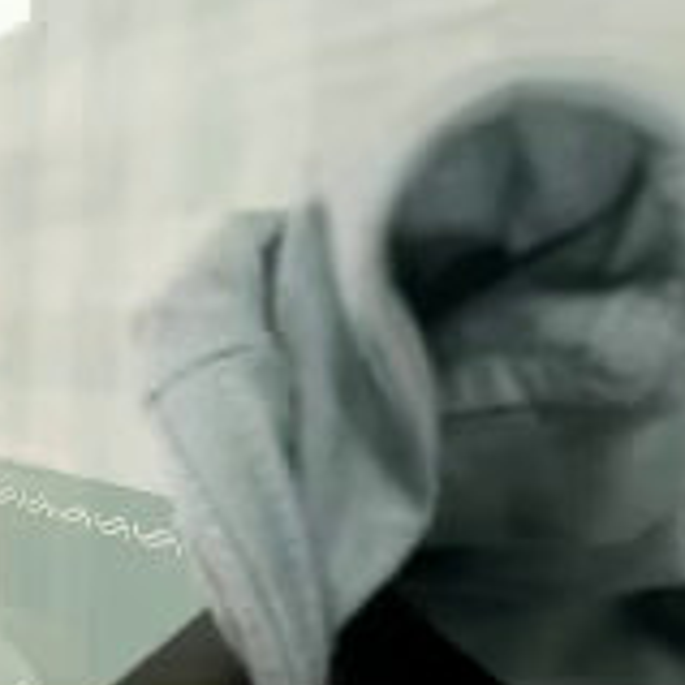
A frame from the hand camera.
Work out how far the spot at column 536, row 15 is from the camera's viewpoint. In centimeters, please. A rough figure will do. 30 cm.
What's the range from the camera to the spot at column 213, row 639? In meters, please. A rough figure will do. 0.14 m.
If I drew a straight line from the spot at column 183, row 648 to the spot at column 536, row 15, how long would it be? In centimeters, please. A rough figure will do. 22 cm.
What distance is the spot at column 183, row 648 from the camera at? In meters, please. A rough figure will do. 0.14 m.
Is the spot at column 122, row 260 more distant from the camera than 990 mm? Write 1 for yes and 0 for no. 0
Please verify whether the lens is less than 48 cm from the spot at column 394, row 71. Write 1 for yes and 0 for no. 1
